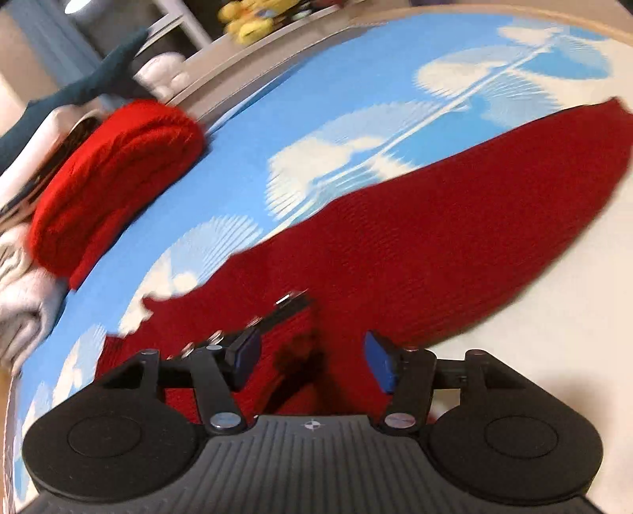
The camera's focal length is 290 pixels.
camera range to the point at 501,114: 27.6 cm
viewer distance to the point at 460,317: 16.8 cm
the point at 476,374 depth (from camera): 7.5 cm
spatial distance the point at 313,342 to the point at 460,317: 9.4 cm
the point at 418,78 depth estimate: 41.4 cm
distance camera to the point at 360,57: 61.5 cm
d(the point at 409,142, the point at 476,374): 31.2 cm
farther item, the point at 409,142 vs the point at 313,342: The point at 409,142
